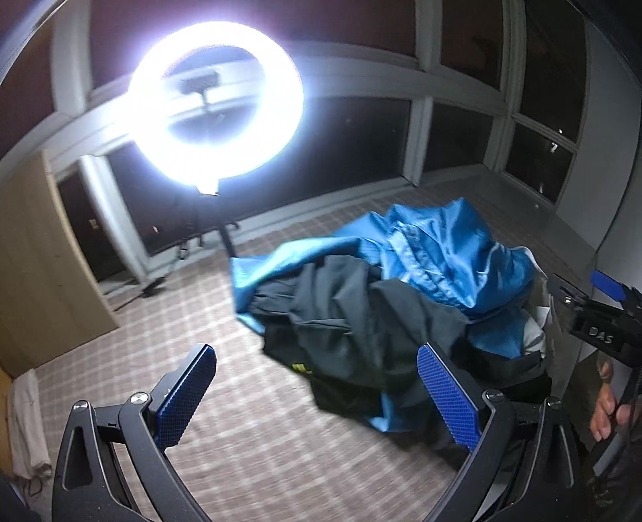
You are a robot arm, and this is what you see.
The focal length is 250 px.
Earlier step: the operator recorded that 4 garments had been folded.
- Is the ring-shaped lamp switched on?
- Yes, it is lit.
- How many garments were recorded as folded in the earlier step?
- The earlier step recorded that 4 garments had been folded.
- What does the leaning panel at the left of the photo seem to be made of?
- The panel seems to be made of wood or a wood-like board.
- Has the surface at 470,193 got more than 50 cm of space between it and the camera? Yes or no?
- yes
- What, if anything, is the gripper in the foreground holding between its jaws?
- The foreground gripper does not appear to be holding anything between its jaws.
